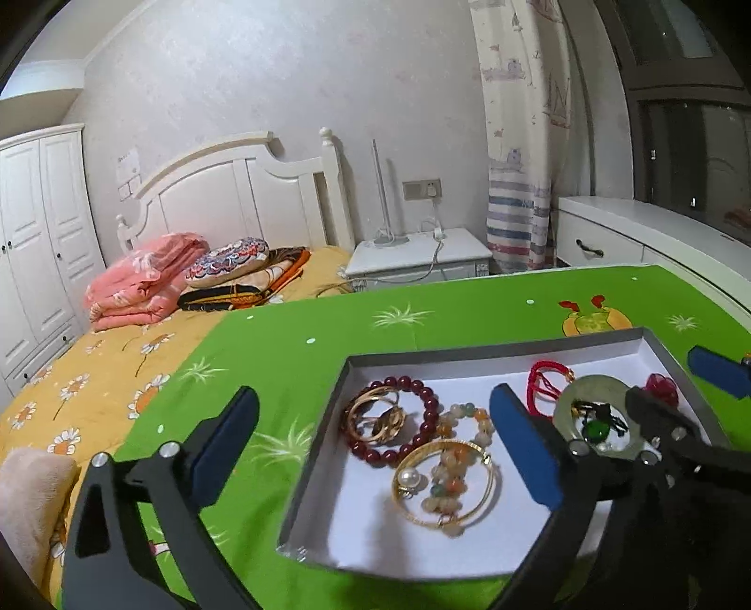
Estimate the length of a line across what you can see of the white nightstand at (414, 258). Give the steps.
Physical size ≈ 52.0 cm
Edges: (347, 267), (488, 249)
Size in pixels = √((488 - 347)² + (267 - 249)²) = 142 px
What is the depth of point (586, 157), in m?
0.649
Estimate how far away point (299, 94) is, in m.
1.027
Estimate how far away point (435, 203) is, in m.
1.247
